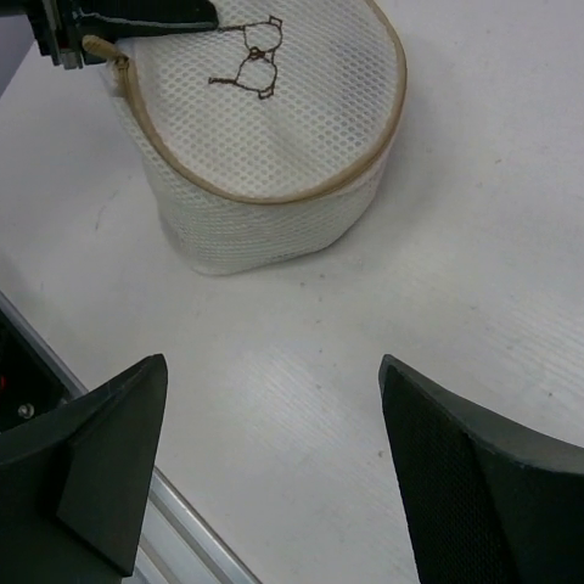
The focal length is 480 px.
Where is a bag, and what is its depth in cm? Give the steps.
Pixel: (264, 146)
Endpoints: (144, 161), (405, 84)
Size in the image = √((405 - 144)² + (161 - 84)²) = 272 px
True size ≈ 15.1 cm
Distance = focal length · true size / size in the image = 480 · 15.1 / 272 = 26.6 cm
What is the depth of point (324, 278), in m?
0.334
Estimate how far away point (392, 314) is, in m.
0.307
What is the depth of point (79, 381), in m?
0.412
